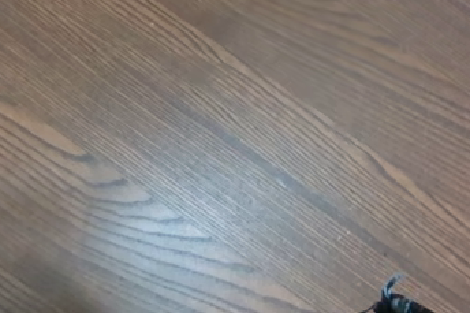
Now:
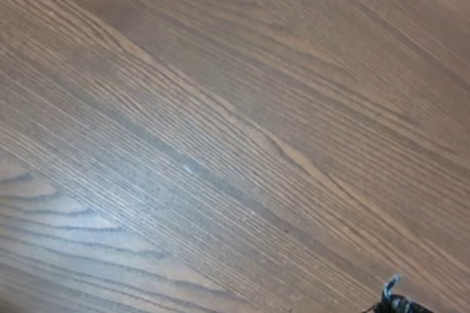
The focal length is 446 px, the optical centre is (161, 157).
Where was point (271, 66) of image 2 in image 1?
[373, 80]
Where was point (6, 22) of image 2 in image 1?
[109, 33]
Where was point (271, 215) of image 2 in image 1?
[368, 236]
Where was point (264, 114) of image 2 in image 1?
[364, 129]
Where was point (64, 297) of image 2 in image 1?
[153, 303]
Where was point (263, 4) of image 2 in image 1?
[366, 16]
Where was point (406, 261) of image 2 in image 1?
out of view
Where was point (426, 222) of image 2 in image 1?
out of view
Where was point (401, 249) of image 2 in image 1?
out of view
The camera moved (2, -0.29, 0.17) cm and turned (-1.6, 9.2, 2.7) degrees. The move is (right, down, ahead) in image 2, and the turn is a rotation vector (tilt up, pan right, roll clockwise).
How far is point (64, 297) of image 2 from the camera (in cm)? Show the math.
In image 1: (153, 303)
Lens distortion: small
With the camera's turn undone = (153, 303) rotated by (1.6, -9.2, -2.7) degrees = (88, 293)
Parallax in x = 88 - 64 = 24 px
Pixels from centre = 88 - 161 = -73 px
Depth = (focal length × move right - pixels from centre × move ahead) / parallax = (446 × 2 - (-73) × 0.17) / 24 = (892 - (-12.41)) / 24 = 904.41 / 24 = 37.7 cm
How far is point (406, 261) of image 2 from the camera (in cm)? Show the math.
In image 1: out of view, so can't triangulate
Depth by eye ≈ 49.2 cm
